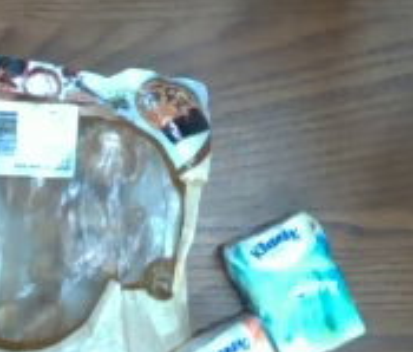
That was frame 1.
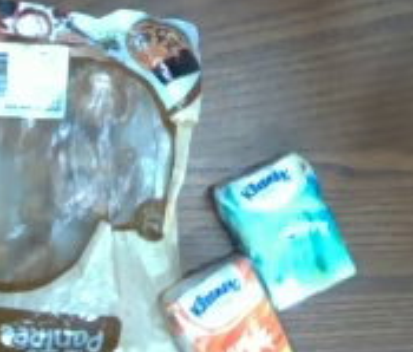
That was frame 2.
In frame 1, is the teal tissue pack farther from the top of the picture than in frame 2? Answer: Yes.
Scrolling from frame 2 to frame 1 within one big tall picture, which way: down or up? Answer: Up.
